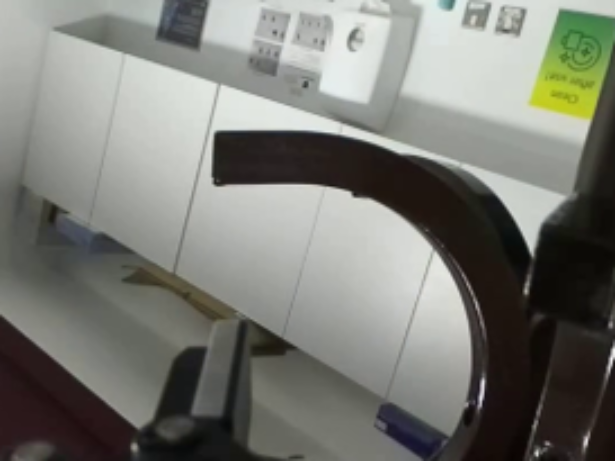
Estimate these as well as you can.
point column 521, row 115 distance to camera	8ft.
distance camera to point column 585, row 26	7ft.
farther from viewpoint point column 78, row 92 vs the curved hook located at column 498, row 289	Point column 78, row 92.
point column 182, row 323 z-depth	10ft.
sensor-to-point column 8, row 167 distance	12ft.
